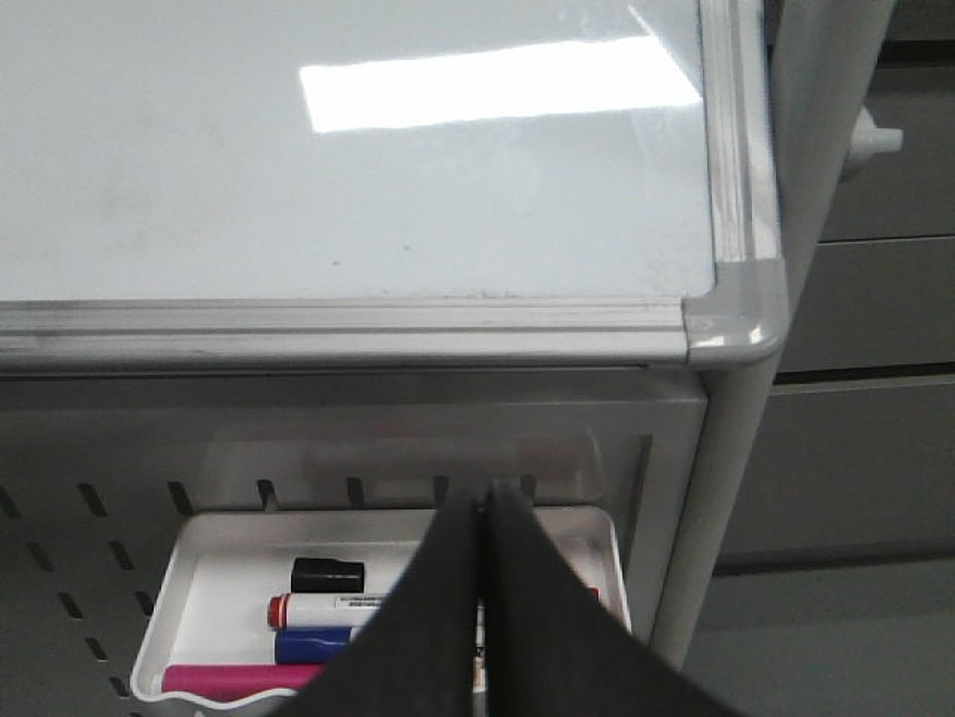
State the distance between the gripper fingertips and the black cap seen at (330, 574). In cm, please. 24.1 cm
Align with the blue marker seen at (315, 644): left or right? left
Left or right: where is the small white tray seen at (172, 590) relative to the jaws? left
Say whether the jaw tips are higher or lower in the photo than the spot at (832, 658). higher
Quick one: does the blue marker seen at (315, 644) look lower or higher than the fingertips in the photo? lower
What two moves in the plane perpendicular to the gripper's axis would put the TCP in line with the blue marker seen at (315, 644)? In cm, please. left: 6.9 cm and down: 15.8 cm
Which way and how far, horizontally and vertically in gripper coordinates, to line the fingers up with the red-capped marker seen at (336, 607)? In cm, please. left: 6.3 cm and down: 15.3 cm
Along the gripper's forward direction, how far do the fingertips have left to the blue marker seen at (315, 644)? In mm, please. 149 mm
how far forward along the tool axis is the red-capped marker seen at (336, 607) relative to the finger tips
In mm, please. 166 mm
